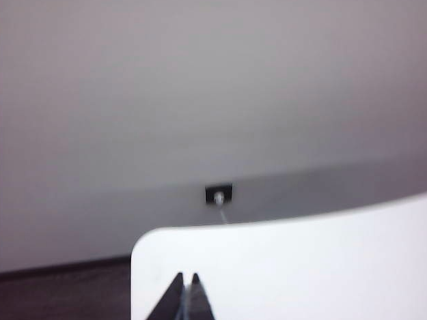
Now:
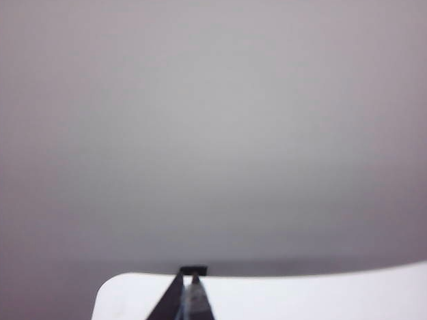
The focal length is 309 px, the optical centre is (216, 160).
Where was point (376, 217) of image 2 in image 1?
[413, 117]
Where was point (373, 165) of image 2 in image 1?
[420, 61]
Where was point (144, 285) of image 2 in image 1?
[176, 242]
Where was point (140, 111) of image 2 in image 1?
[134, 30]
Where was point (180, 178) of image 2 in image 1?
[194, 103]
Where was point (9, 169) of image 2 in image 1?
[3, 116]
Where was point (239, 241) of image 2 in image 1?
[263, 158]
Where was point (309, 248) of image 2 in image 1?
[337, 155]
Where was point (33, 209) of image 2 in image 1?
[42, 152]
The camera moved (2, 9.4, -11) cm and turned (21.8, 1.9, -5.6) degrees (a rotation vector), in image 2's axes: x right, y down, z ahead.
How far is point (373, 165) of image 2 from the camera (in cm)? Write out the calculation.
Match in image 1: (420, 61)
Lens distortion: small
Corrected for the turn = (420, 61) rotated by (-21.8, -1.9, 5.6) degrees = (402, 201)
Shift in y = 201 - 165 = 36 px
Pixels from centre = 201 - 160 = 41 px
Depth = (focal length · move down - pixels from centre · move ahead) / shift = (309 · 9.4 - 41 · (-11)) / 36 = (2904.6 - (-451)) / 36 = 3355.6 / 36 = 93.2 cm
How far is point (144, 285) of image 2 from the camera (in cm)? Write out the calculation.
Match in image 1: (176, 242)
Lens distortion: small
Corrected for the turn = (176, 242) rotated by (-21.8, -1.9, 5.6) degrees = (140, 384)
Shift in y = 384 - 285 = 99 px
Pixels from centre = 384 - 160 = 224 px
Depth = (focal length · move down - pixels from centre · move ahead) / shift = (309 · 9.4 - 224 · (-11)) / 99 = (2904.6 - (-2464)) / 99 = 5368.6 / 99 = 54.2 cm
